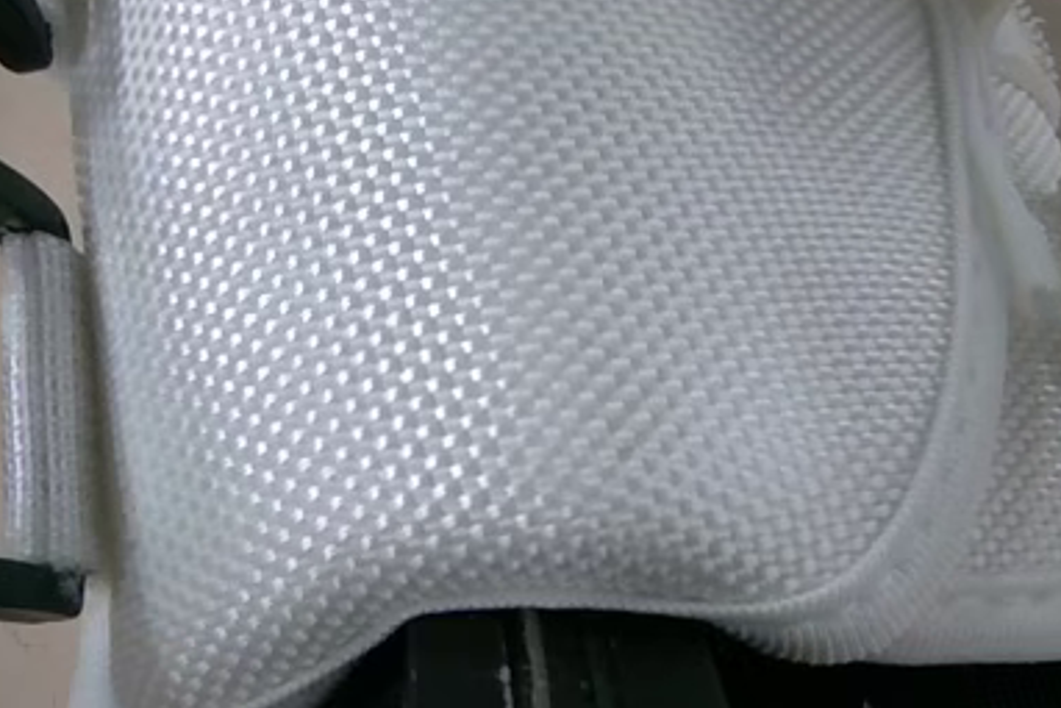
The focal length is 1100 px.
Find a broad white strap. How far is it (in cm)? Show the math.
Location: (51, 420)
Opposite edges: (43, 233), (55, 563)
Size in pixels = sqrt((55 - 43)^2 + (563 - 233)^2) = 330 px
True size: about 2.5 cm
Depth = focal length * true size / size in pixels = 1100 * 2.5 / 330 = 8.3 cm
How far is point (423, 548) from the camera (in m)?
0.064
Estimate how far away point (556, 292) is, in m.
0.069
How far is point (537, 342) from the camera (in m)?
0.067
